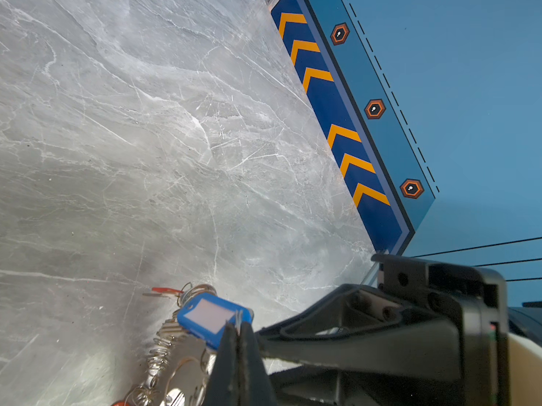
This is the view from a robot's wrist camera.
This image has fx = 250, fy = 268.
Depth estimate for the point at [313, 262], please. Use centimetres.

45.4 centimetres

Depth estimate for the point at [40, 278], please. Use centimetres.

18.4 centimetres

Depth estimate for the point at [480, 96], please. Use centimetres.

52.3 centimetres

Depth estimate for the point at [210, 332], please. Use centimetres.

11.0 centimetres

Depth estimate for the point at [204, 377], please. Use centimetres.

21.0 centimetres

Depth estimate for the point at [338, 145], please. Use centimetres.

69.5 centimetres

